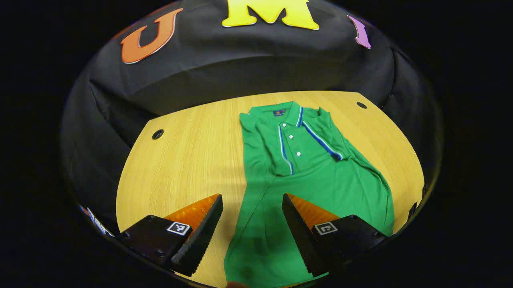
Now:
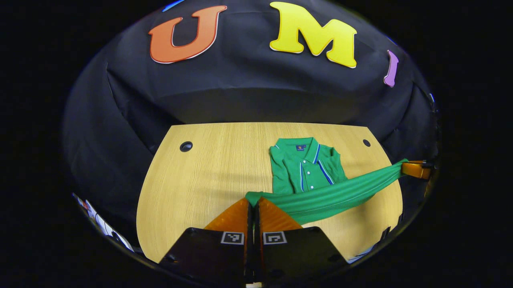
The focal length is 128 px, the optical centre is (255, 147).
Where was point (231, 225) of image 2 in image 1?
on the gripper
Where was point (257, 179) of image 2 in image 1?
[224, 152]
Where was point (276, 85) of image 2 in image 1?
[235, 55]
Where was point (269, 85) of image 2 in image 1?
[228, 57]
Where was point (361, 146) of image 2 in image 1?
[356, 108]
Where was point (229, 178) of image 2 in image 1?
[194, 156]
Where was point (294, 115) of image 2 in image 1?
[266, 83]
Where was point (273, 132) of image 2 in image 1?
[247, 104]
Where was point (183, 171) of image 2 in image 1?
[152, 157]
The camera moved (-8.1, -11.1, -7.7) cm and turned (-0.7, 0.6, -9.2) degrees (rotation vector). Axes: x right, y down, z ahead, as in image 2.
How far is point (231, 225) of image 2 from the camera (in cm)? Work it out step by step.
Match in image 1: it moves with the camera, so can't triangulate
Depth ≈ 8.5 cm
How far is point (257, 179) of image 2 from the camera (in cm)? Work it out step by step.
Match in image 1: (224, 152)
Lens distortion: small
Without the rotation = (224, 152) rotated by (0.7, -0.6, 9.2) degrees = (222, 145)
Parallax in x = 222 − 257 = -35 px
Pixels from centre = 222 − 255 = -33 px
Depth = (focal length × move right − pixels from centre × move ahead) / parallax = (128 × (-8.1) − (-33) × (-7.7)) / (-35) = (-1036.8 − 254.1) / (-35) = -1290.9 / (-35) = 36.9 cm
